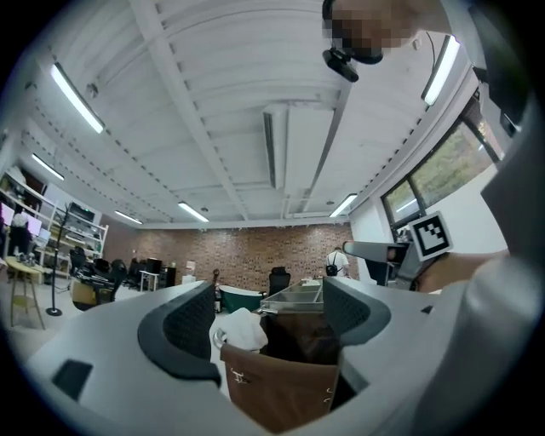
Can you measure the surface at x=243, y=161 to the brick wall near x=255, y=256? 9.1 feet
